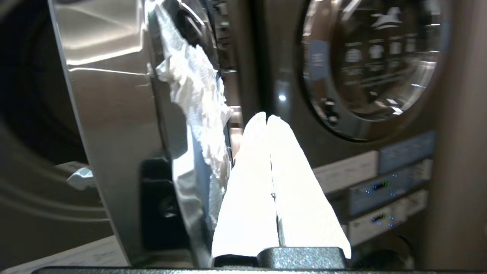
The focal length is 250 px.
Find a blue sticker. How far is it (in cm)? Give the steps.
Location: (318, 46)
Opposite edges: (318, 40), (318, 80)
Span in pixels = 80 - 40 = 40 px
Real span ≈ 9.5 cm
Depth = focal length × real span / span in pixels = 250 × 9.5 / 40 = 59.4 cm
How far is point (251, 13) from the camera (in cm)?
58.6
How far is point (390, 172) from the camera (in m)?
0.84
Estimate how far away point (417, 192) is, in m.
0.95
